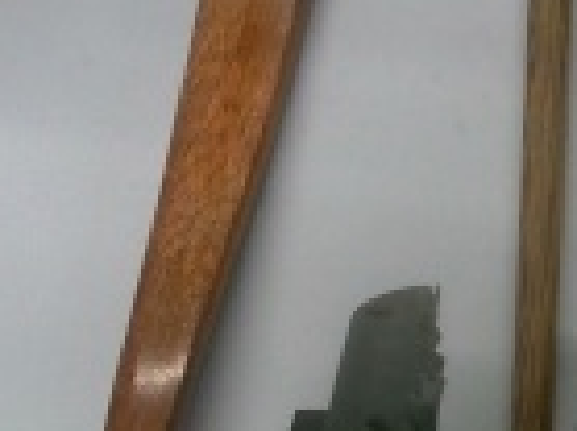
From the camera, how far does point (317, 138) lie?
12.9cm

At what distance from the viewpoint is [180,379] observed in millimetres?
117

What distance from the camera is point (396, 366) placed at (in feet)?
0.268

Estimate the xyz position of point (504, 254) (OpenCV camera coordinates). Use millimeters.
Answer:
(29, 5, 117)

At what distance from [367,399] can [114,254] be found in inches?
2.56

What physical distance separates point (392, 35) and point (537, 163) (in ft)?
0.095

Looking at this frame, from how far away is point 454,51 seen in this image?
127mm

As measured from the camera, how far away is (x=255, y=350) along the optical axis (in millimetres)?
123

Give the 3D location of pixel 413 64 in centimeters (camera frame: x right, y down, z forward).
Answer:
(1.8, -2.1, 12.8)

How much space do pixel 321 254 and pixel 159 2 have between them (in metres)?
0.048

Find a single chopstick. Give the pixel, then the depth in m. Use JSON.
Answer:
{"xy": [545, 47], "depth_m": 0.121}

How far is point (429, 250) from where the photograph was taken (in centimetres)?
12.0

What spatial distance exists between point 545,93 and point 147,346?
0.062 metres

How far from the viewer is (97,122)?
14.0cm

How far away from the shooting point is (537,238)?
0.115 meters
